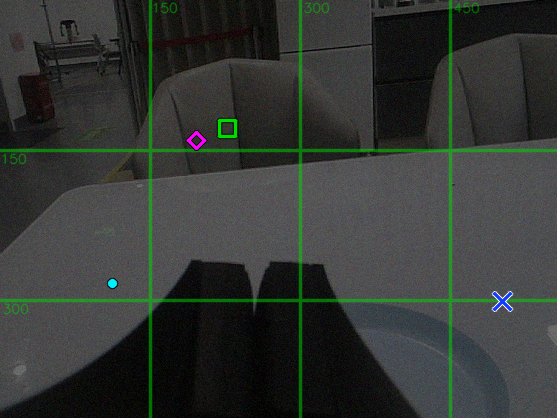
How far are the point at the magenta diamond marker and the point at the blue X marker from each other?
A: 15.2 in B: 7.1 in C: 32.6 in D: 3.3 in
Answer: C
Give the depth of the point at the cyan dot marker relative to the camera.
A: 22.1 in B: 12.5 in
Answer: A
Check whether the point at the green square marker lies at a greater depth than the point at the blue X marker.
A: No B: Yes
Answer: B
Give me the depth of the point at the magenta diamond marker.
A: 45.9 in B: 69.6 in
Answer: A
